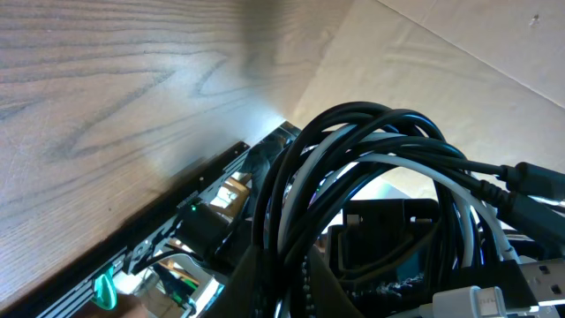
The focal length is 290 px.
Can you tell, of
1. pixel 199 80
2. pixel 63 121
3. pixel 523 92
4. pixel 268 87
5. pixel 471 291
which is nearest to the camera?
pixel 471 291

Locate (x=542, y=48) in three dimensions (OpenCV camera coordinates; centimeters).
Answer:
(57.5, -24.8, 63.3)

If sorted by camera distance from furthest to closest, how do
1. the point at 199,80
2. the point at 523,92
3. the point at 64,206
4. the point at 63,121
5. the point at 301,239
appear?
the point at 523,92 → the point at 199,80 → the point at 64,206 → the point at 63,121 → the point at 301,239

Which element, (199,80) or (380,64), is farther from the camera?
(380,64)

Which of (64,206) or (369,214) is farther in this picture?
(64,206)

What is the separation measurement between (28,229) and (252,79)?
0.310 metres

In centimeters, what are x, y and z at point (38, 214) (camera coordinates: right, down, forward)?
(-17.9, 4.0, 20.6)

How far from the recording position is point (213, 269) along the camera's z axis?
37.5cm

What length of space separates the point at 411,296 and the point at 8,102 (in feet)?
0.763

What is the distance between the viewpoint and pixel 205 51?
0.272 m

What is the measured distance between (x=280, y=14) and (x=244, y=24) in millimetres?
86

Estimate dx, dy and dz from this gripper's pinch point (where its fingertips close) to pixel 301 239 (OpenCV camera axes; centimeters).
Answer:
(0.7, -0.6, 0.2)

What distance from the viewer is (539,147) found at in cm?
71.7

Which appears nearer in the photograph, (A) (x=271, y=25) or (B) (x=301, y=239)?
(B) (x=301, y=239)

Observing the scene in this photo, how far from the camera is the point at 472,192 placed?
0.136 metres

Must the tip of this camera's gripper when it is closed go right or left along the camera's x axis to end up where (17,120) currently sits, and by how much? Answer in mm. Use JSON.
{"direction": "left", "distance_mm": 143}

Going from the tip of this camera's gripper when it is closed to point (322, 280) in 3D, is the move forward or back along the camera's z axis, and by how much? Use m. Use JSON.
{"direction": "back", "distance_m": 0.026}

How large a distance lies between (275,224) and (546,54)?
83.6cm

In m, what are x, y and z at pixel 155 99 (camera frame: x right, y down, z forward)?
(-0.112, -0.052, 0.248)

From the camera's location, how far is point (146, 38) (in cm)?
19.8

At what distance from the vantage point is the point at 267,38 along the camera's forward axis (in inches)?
14.99

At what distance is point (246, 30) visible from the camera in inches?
12.45

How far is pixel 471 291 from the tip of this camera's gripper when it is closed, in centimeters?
10.7

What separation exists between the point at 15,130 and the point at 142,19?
0.320ft

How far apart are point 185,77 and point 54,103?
12.0 cm

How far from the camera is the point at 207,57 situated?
0.922ft

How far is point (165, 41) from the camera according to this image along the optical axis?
0.707 ft
